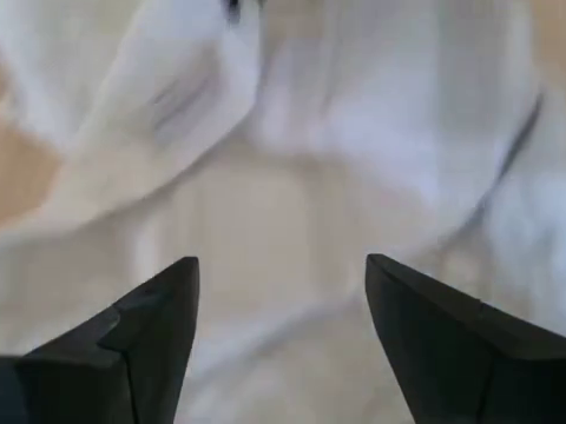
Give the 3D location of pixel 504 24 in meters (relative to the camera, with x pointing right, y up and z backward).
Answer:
(0.122, 0.104, -0.221)

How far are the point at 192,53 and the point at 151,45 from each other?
2.2cm

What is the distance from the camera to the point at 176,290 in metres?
0.078

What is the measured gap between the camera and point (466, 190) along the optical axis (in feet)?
0.664

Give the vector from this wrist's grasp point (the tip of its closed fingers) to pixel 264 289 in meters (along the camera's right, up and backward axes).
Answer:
(-0.010, -0.019, -0.076)

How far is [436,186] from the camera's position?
20.2 cm

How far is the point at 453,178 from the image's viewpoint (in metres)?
0.203

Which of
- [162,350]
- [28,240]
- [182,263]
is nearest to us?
[162,350]

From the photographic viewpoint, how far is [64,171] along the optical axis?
18.8 cm

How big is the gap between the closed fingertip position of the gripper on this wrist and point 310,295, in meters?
0.081

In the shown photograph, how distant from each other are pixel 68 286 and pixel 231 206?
0.089 m

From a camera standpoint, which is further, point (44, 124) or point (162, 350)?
point (44, 124)

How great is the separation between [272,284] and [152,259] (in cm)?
6.0

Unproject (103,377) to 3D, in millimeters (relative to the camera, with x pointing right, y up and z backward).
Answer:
(-23, -22, -47)

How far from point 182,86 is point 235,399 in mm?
159

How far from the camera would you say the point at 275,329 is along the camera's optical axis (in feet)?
0.598

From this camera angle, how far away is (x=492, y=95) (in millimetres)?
213

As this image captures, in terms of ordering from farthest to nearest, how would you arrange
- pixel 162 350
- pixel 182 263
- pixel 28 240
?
pixel 28 240 > pixel 182 263 > pixel 162 350

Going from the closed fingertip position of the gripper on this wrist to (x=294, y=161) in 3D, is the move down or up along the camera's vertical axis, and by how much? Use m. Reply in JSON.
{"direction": "up", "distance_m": 0.044}

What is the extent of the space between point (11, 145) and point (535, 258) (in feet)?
0.900

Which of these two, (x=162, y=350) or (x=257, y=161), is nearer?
(x=162, y=350)

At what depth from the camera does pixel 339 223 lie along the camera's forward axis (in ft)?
0.637

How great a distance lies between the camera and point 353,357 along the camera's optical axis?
0.600 ft

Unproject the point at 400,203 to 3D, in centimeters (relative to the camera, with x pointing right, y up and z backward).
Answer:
(5.9, 0.4, -19.9)

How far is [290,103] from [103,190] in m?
0.108

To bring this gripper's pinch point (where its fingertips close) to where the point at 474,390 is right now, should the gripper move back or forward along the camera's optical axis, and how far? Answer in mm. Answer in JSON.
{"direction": "back", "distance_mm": 43}
